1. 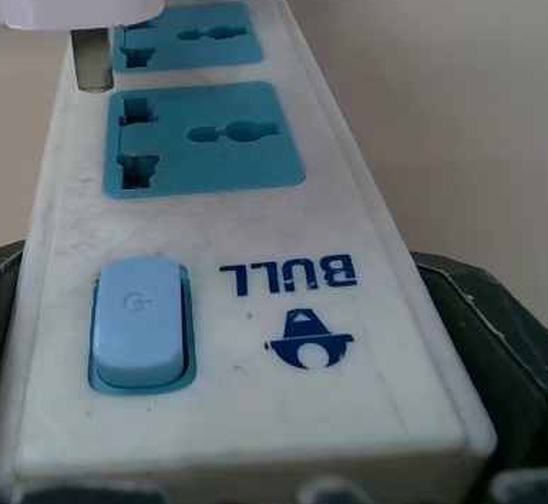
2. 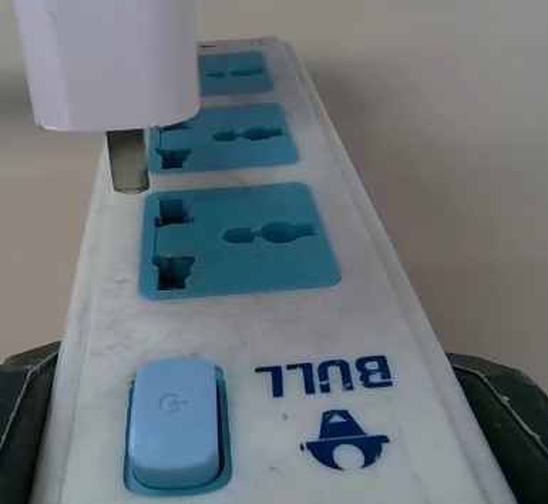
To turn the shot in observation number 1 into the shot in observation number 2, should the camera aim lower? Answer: no
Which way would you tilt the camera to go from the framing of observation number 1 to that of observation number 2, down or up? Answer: up
